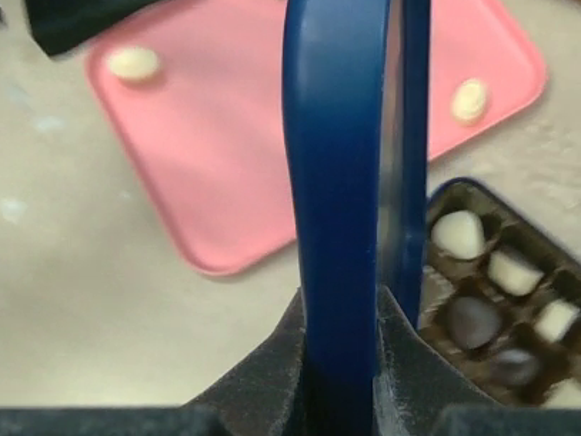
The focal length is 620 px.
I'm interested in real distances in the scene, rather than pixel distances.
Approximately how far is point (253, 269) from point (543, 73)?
0.261m

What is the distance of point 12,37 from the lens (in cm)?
51.8

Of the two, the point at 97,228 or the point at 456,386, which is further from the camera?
the point at 97,228

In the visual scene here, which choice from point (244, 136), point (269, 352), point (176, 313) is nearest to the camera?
point (269, 352)

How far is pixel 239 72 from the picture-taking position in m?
0.487

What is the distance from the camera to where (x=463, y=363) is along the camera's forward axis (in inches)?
14.45

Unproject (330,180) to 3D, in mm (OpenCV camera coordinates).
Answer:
(5, -5, 78)

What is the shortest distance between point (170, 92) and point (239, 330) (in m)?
0.191

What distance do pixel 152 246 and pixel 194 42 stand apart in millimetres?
165

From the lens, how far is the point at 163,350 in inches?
17.02

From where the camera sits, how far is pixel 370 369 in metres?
0.089

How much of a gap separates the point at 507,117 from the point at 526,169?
0.042m

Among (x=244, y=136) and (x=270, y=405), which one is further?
(x=244, y=136)

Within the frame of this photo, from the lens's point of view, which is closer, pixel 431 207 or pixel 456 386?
pixel 456 386

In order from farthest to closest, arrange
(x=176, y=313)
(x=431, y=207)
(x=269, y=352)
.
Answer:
(x=176, y=313) → (x=431, y=207) → (x=269, y=352)

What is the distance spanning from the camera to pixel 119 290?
0.448 metres

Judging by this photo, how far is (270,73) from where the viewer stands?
0.483m

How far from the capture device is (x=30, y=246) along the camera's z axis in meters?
0.464

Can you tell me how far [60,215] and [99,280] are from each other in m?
0.059

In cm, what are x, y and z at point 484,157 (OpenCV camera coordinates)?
(14.4, -4.4, 44.8)

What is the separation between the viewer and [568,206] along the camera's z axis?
431mm

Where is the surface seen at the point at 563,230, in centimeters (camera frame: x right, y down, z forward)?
(19.5, 0.9, 42.6)

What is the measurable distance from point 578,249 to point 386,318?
0.359 metres
